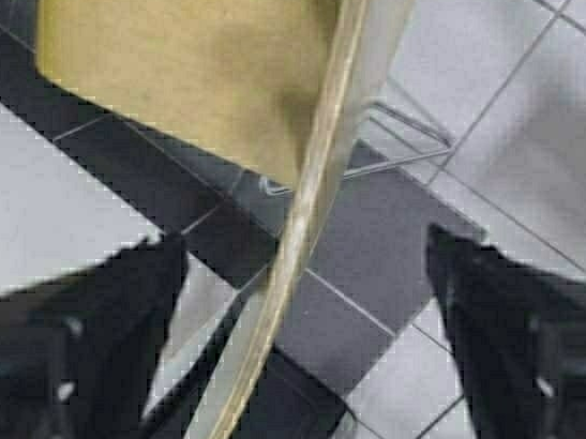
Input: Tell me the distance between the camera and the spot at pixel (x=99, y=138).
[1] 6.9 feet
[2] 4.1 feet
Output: 2
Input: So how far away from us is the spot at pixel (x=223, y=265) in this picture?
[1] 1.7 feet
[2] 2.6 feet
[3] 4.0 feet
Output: 3
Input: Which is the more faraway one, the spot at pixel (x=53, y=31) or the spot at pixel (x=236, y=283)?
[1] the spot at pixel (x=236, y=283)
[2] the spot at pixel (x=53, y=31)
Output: 1
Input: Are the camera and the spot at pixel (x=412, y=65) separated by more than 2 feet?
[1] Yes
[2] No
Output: 1
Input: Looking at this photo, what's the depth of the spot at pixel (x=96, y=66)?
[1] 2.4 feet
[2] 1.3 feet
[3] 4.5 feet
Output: 1
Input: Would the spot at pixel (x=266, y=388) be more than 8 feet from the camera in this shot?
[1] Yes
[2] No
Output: 2
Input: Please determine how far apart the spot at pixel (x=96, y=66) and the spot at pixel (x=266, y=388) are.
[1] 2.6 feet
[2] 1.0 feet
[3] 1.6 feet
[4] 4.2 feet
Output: 1
